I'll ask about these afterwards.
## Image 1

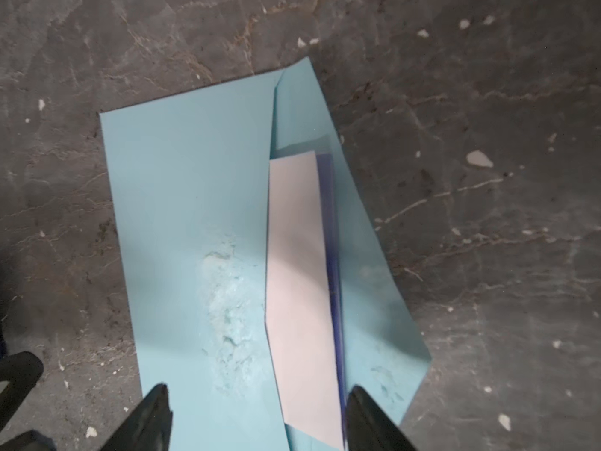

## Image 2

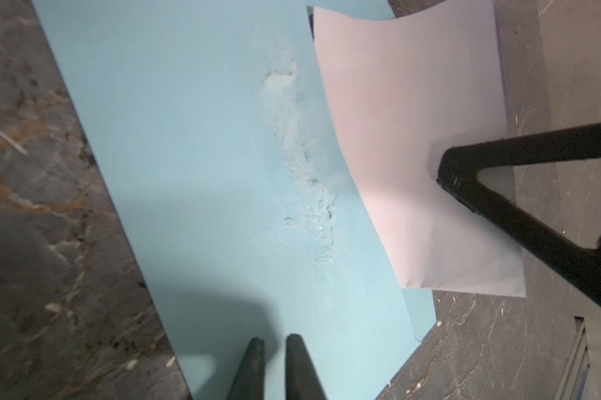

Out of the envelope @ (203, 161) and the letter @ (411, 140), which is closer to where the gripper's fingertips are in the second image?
the envelope
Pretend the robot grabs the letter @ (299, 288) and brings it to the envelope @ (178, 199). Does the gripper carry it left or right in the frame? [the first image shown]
left
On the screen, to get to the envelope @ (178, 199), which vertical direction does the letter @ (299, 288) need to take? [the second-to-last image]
up
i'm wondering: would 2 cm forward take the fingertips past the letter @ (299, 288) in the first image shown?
nope
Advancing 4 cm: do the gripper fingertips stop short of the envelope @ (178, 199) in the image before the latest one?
yep
